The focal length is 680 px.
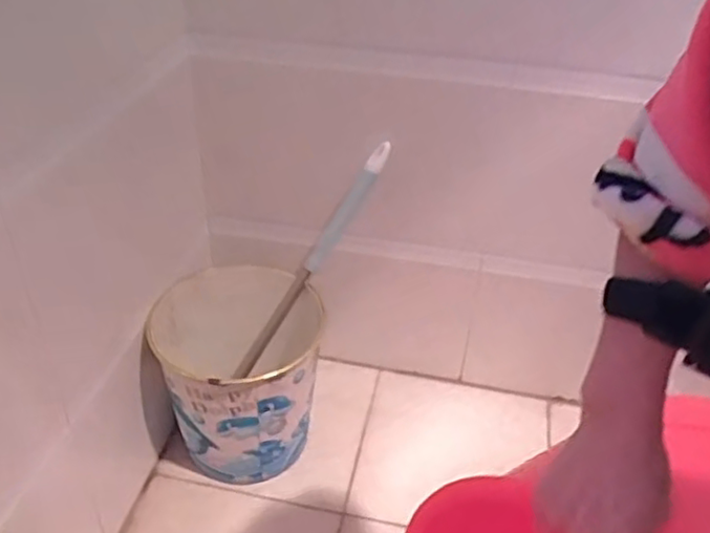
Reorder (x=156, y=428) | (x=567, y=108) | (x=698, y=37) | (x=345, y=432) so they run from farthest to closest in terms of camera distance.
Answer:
(x=345, y=432) → (x=156, y=428) → (x=567, y=108) → (x=698, y=37)

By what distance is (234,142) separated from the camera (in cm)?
105.5

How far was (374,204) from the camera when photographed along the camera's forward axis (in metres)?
1.051

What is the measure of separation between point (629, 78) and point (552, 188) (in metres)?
0.192

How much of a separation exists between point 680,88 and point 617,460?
229 mm

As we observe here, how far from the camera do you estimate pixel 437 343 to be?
1246 millimetres

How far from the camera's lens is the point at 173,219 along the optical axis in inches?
43.05

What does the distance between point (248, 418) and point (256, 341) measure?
0.159 metres

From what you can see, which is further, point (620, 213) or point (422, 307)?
point (422, 307)

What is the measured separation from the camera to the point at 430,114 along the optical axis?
1004mm

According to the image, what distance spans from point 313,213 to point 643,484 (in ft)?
2.682

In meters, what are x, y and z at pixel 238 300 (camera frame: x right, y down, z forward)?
(-0.190, 0.056, 1.115)

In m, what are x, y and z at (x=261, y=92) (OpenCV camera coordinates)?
(-0.141, -0.261, 1.031)

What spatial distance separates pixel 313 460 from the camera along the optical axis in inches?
45.48

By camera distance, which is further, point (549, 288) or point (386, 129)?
point (549, 288)

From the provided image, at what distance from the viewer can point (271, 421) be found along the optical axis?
1.004 m

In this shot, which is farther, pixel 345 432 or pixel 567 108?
pixel 345 432

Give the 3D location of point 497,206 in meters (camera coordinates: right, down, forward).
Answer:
(0.223, -0.094, 1.069)

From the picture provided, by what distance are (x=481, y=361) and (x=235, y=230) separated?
1.673 ft

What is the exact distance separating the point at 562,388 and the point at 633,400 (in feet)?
2.959

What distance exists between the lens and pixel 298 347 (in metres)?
1.127

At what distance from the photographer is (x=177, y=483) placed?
3.595 ft

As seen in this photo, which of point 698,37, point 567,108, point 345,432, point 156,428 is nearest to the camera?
point 698,37
